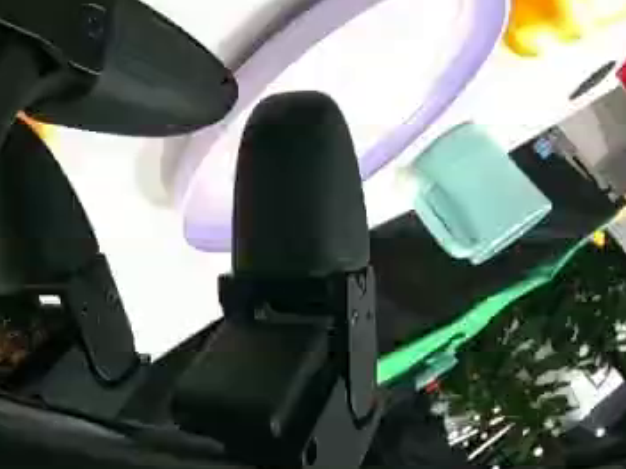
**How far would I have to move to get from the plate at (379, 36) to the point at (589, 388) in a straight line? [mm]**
3940

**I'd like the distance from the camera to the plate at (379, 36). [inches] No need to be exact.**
13

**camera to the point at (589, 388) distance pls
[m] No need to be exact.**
3.85

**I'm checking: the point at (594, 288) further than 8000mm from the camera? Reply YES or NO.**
NO

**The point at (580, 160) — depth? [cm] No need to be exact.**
131

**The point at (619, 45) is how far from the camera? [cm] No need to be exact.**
68

